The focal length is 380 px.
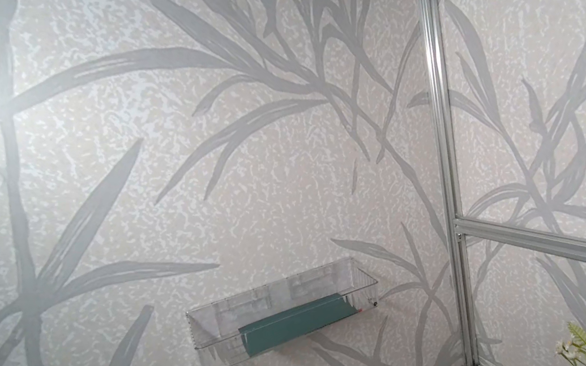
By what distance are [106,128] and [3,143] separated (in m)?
0.13

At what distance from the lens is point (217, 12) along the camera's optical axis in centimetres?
74.9

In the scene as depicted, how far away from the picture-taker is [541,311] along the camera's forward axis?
0.73 meters

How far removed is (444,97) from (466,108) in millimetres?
64

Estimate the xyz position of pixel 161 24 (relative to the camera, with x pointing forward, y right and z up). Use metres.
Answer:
(0.724, -0.206, 0.239)

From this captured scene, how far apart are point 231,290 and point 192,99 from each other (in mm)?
337

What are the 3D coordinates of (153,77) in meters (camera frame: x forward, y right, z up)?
(0.723, -0.221, 0.158)

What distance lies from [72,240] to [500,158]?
2.665ft

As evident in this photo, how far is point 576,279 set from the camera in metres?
0.65

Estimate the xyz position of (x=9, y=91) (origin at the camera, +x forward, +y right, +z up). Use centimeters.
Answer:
(67.0, -39.9, 11.7)

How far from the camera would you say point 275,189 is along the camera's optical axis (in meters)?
0.79

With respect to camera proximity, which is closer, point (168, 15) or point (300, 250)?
point (168, 15)

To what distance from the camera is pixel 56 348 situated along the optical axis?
0.69 meters

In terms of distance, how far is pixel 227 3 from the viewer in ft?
2.47

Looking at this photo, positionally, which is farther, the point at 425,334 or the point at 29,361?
the point at 425,334

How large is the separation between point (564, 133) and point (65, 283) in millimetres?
891

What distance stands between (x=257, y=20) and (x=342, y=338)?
2.116 feet

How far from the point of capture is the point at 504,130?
748mm

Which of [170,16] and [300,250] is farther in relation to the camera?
[300,250]

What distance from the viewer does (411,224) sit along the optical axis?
35.53 inches

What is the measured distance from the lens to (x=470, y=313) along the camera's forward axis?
94.1 cm

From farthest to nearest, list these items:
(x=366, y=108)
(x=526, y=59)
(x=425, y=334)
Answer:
(x=425, y=334) → (x=366, y=108) → (x=526, y=59)

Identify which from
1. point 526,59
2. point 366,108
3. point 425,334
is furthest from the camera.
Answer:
point 425,334
